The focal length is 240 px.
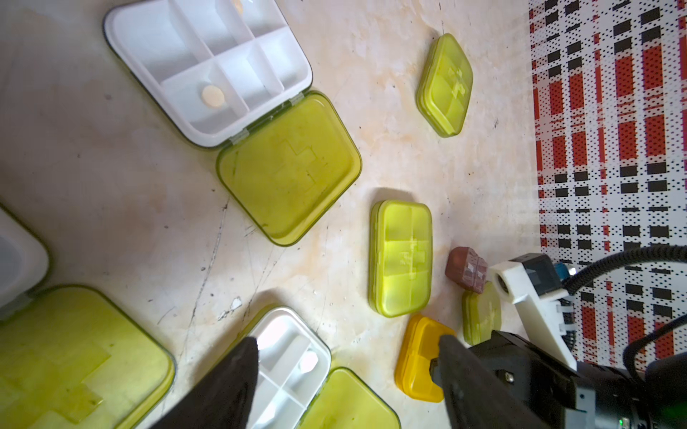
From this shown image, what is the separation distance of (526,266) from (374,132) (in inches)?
7.06

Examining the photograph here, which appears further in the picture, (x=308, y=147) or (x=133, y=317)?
(x=308, y=147)

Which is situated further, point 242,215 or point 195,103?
point 242,215

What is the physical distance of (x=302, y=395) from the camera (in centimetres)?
16.0

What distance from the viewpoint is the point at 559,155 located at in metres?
0.547

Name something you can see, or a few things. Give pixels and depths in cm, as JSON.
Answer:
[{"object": "open tray", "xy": [294, 353], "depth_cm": 15.5}]

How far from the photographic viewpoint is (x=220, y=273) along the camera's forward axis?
146mm

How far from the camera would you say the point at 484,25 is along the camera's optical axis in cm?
37.4

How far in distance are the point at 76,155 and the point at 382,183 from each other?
0.200m

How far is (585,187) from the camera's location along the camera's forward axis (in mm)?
517

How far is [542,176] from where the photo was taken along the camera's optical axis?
573 mm

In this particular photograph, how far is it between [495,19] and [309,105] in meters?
0.421

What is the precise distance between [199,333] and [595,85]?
0.758 meters

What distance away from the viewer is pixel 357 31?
0.215m

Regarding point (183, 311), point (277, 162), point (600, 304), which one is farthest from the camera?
point (600, 304)

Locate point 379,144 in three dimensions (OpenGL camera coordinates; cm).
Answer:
(3.2, 6.0, -23.0)

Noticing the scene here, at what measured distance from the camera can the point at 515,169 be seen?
0.441 meters

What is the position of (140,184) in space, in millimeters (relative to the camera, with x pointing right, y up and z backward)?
(-106, 13, -124)
